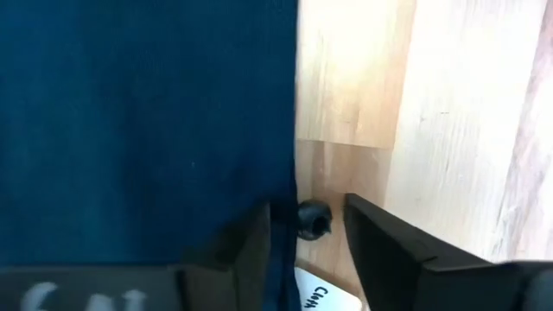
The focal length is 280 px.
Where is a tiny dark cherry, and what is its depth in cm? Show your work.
Pixel: (313, 218)
Edge pixels: (314, 199), (314, 239)
Span in pixels = 239 - 199 = 40 px
Real span: about 1.5 cm
Depth = focal length * real span / span in pixels = 280 * 1.5 / 40 = 10.5 cm
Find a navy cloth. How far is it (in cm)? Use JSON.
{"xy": [148, 121], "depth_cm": 10.4}
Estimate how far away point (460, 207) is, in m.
0.11
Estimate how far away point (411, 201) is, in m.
0.11
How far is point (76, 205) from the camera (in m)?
0.11
